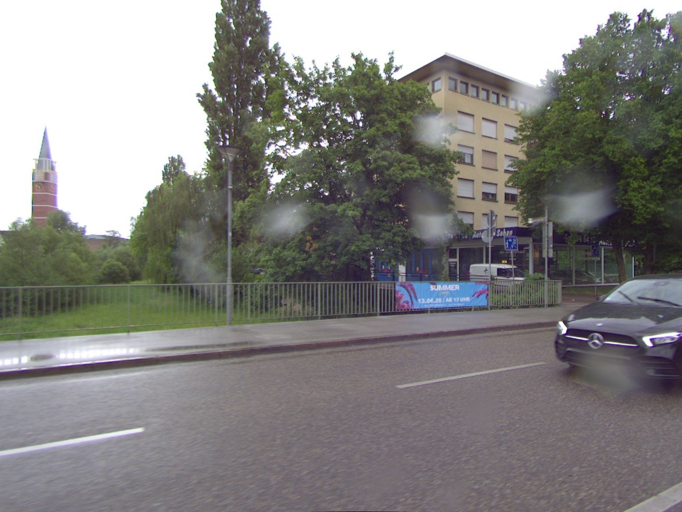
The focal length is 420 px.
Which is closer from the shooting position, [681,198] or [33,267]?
[681,198]

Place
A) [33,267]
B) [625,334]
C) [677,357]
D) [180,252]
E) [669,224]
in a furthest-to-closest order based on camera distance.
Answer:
[180,252] → [33,267] → [669,224] → [625,334] → [677,357]

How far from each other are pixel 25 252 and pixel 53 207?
76.3ft

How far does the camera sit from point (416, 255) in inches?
1461

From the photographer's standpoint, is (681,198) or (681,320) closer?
(681,320)

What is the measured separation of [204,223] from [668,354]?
48.6 m

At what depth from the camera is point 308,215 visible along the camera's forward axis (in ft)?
63.5

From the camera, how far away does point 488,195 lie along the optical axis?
37466 millimetres

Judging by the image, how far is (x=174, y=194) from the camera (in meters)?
43.9

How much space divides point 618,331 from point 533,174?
2085 centimetres

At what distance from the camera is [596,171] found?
868 inches

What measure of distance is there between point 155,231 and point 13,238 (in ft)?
48.2

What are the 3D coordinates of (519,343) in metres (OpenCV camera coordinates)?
(3.58, 1.67, 8.20)

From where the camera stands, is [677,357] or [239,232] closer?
[677,357]

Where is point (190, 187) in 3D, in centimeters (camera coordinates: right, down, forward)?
(-1647, -721, 4704)

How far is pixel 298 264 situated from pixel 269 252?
314cm

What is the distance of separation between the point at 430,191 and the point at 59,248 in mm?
47332

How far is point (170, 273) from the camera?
68.4 metres

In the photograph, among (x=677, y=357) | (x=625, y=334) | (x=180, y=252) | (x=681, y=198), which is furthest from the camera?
(x=180, y=252)

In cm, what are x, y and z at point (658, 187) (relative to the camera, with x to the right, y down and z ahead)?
(1535, -316, 1953)

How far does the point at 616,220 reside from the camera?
25.9 metres

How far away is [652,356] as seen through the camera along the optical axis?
209 inches

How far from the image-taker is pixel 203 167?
56376mm
